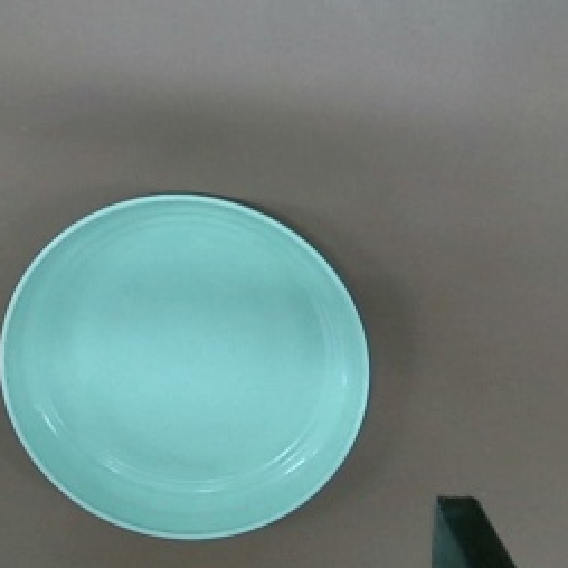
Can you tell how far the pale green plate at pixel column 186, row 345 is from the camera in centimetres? 48.3 cm.
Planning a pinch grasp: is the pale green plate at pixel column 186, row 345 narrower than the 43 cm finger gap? Yes.
